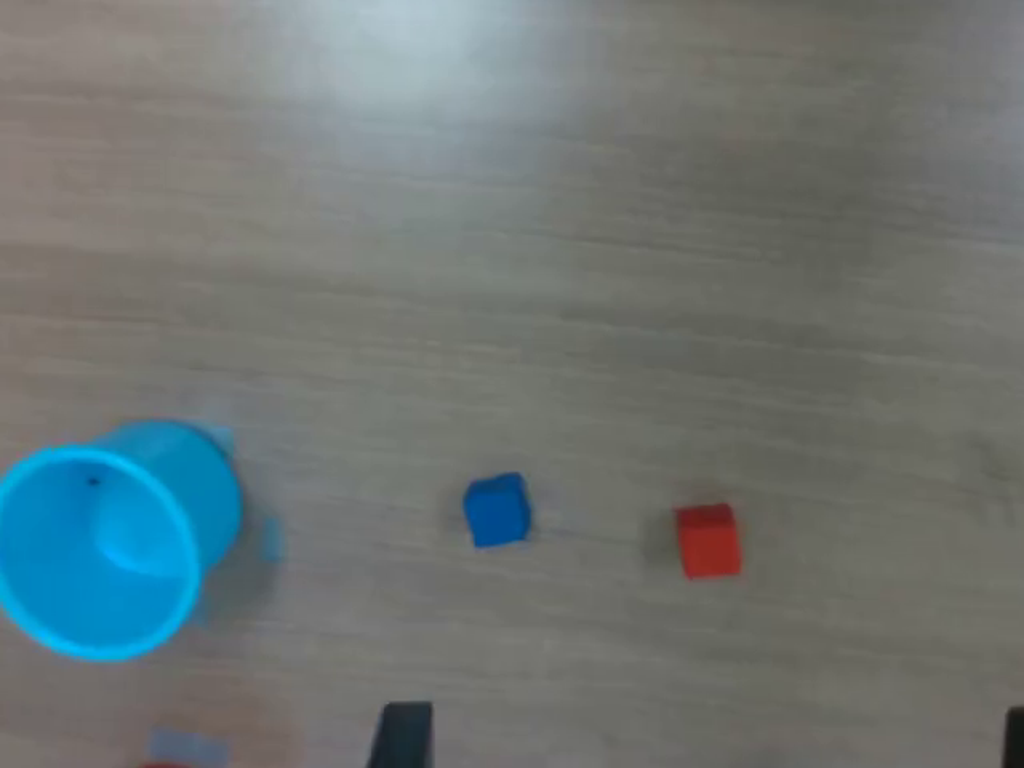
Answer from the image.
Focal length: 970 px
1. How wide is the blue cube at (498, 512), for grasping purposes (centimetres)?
3.4 cm
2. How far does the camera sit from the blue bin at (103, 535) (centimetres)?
49.9 cm
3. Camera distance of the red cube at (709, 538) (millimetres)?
448 mm
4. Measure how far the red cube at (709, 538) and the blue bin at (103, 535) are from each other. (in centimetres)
30.1 cm
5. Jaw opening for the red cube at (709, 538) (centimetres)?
2.7 cm
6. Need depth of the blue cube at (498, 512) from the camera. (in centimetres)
45.6 cm
